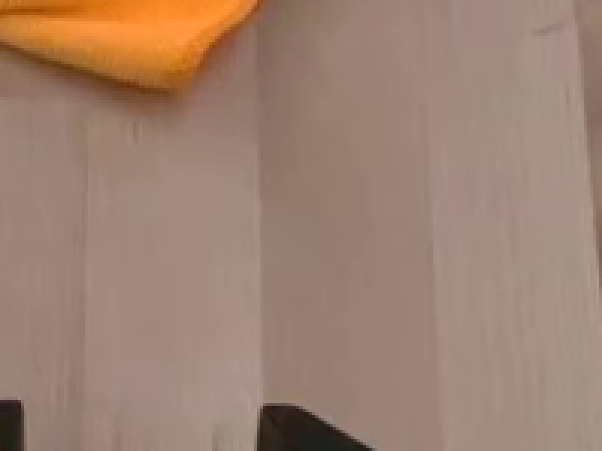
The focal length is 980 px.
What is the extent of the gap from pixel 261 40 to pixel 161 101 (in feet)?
0.11

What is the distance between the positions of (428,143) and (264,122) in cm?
4.6

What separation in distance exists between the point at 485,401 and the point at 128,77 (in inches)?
5.00

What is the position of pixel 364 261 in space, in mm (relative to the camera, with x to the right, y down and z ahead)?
(16, 10, 275)

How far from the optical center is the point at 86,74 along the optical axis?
267 mm

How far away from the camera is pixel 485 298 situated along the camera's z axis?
0.924 ft

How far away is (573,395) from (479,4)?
112mm

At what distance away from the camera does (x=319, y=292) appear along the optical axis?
0.27m

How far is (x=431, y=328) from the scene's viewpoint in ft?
0.90

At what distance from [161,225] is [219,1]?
6.4 cm

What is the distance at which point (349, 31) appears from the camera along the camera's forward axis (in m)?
0.29

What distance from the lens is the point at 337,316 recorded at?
0.884 feet

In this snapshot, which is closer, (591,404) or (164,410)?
(164,410)

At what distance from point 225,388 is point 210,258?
3.4cm

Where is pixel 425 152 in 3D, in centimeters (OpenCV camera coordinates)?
(3.2, -2.0, 28.8)

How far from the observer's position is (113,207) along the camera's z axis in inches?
10.25

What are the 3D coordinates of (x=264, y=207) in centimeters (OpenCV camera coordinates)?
(-1.0, -0.5, 27.1)

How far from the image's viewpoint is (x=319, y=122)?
281 mm

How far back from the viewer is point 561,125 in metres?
0.30
